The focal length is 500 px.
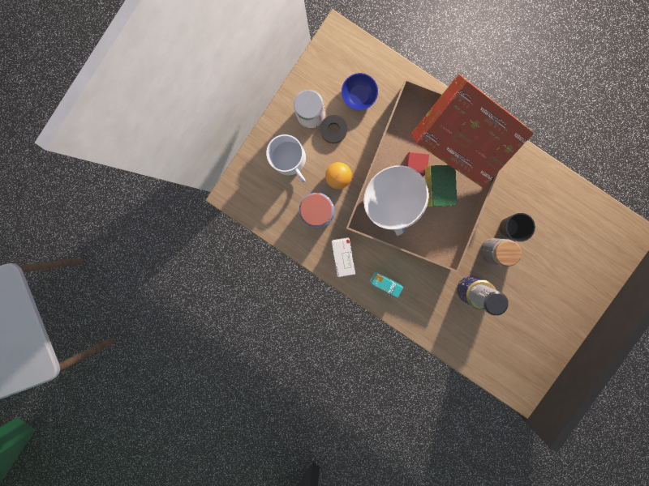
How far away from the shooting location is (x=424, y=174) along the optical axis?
4.219 feet

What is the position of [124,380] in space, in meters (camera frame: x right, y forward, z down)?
(-0.887, 2.227, 0.610)

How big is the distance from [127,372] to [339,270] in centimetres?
147.6

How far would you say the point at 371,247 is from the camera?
4.390 feet

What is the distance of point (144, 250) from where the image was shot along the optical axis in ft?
7.229

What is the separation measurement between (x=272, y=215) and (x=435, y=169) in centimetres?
43.9

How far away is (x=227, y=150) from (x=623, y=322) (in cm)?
122.9

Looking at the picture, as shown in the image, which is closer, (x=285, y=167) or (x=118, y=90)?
(x=118, y=90)

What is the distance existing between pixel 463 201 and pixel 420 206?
0.454 ft

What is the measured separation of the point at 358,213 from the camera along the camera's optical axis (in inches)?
52.48

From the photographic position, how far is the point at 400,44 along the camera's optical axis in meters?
2.134

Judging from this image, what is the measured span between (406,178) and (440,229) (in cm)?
16.6

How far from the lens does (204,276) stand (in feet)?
7.213

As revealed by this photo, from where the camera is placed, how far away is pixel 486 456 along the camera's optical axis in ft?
7.166

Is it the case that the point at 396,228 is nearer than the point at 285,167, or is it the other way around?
the point at 396,228

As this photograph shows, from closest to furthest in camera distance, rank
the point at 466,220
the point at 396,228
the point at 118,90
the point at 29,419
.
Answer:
the point at 118,90, the point at 396,228, the point at 466,220, the point at 29,419

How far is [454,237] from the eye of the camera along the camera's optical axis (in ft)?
4.352

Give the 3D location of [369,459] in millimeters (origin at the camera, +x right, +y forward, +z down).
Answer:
(197, 2202, 951)

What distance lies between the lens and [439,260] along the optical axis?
4.364ft

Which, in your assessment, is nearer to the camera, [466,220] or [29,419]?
[466,220]

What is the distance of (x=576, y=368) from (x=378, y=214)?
0.640 m

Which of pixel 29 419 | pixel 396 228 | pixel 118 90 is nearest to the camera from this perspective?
pixel 118 90

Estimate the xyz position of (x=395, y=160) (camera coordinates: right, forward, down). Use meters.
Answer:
(0.187, 1.325, -0.217)
